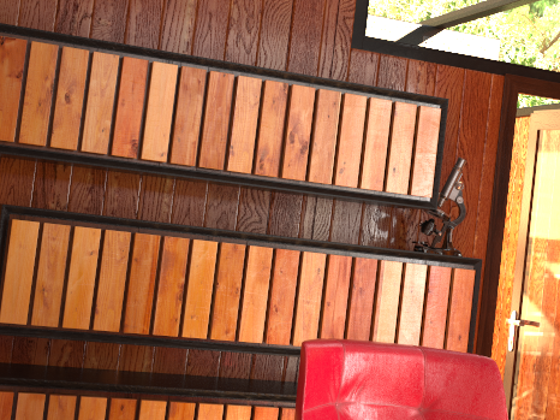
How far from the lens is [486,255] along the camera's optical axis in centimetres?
410

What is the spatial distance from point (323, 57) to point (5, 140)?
1240 mm

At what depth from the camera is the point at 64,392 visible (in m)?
3.30

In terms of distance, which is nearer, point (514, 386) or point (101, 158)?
point (101, 158)

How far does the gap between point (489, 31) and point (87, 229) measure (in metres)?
1.80

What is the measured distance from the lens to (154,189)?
367 centimetres

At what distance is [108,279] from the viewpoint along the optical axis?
3.31 meters

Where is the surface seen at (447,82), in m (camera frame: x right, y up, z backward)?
(0.64, 0.48, -4.03)

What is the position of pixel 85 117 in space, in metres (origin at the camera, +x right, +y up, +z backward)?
(-0.60, 0.29, -3.27)

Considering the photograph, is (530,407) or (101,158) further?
(530,407)

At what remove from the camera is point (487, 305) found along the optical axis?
4099 millimetres

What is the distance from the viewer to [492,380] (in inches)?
109

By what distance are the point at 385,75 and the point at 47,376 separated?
5.33 ft

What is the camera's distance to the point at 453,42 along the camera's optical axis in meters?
4.07

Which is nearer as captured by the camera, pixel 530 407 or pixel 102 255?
pixel 102 255

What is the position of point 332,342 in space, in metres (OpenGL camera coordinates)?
(0.13, -0.34, -2.75)

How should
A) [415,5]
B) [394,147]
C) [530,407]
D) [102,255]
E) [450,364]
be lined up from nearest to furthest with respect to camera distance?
[450,364]
[102,255]
[394,147]
[415,5]
[530,407]

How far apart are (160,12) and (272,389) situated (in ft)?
4.40

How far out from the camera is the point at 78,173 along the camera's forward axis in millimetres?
3585

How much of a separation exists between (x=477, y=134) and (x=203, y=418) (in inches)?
60.4

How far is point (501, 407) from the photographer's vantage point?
2.74 m

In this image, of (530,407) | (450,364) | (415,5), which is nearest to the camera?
(450,364)

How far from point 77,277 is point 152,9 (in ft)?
3.25
